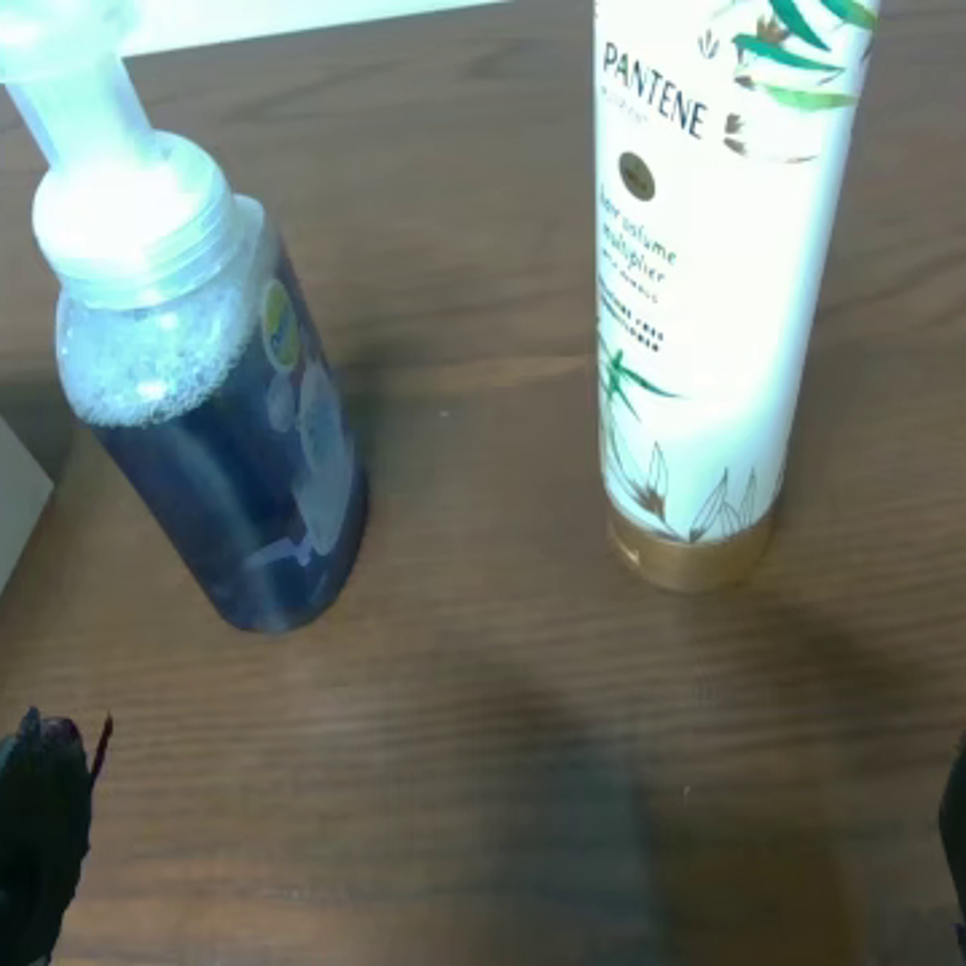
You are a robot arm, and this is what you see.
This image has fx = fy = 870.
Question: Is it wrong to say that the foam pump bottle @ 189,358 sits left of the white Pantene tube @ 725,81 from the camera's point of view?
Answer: No

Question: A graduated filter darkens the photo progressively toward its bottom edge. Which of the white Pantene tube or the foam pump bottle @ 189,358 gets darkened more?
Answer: The foam pump bottle

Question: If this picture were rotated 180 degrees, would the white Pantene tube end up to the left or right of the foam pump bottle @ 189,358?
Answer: Left

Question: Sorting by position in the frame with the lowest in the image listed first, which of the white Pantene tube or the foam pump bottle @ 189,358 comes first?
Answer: The foam pump bottle

